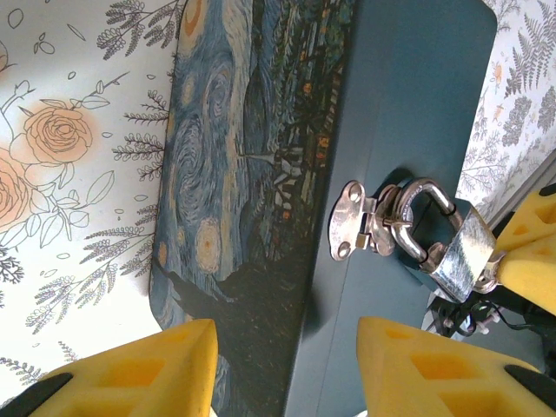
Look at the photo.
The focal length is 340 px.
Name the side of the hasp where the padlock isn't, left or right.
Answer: Left
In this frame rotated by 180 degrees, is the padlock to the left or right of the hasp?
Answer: Left
